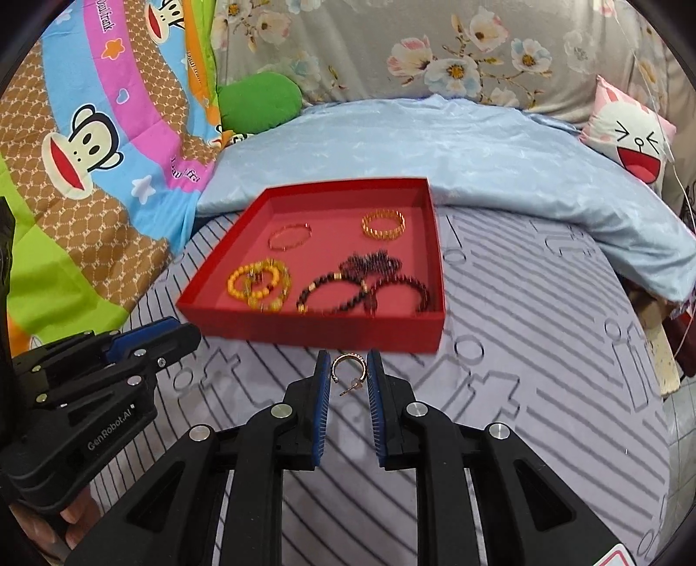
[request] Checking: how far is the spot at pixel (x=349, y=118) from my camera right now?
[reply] It's about 0.735 m away.
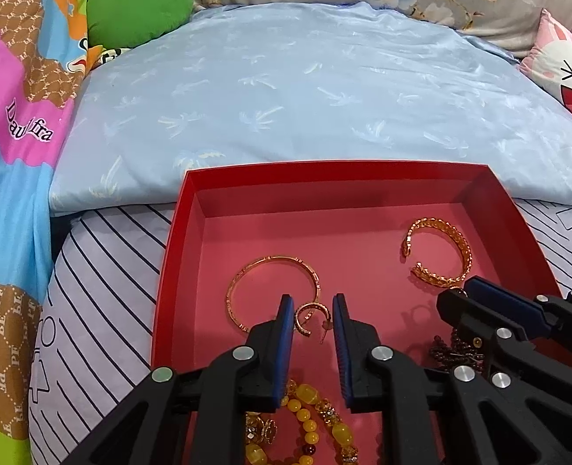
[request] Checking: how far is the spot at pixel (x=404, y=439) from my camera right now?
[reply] It's about 0.042 m away.
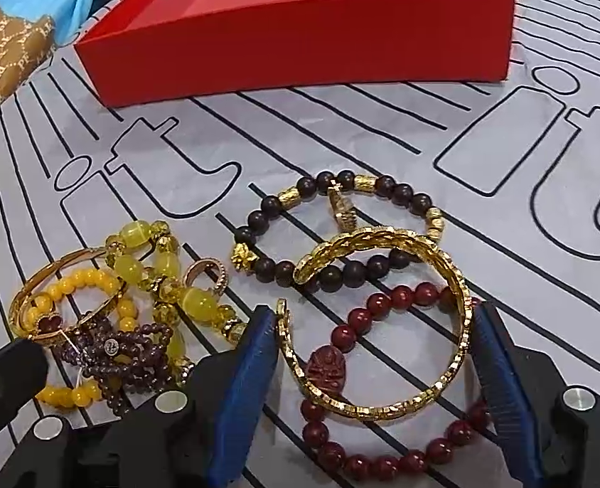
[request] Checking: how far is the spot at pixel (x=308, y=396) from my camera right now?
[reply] It's about 0.125 m away.
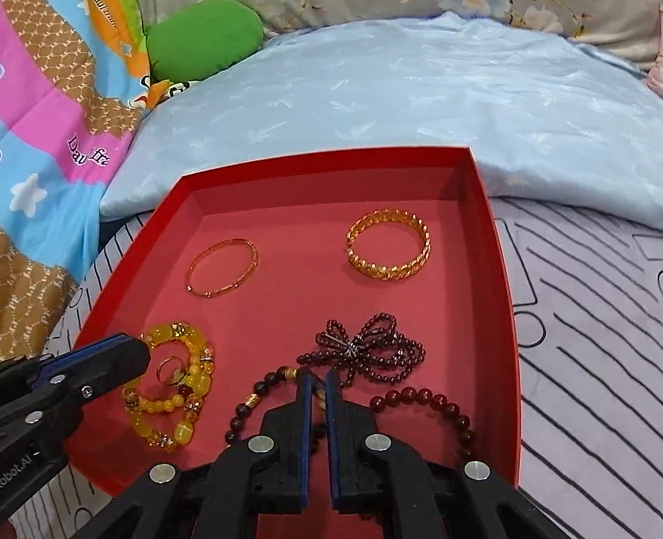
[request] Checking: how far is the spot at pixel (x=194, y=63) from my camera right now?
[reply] It's about 0.646 m away.
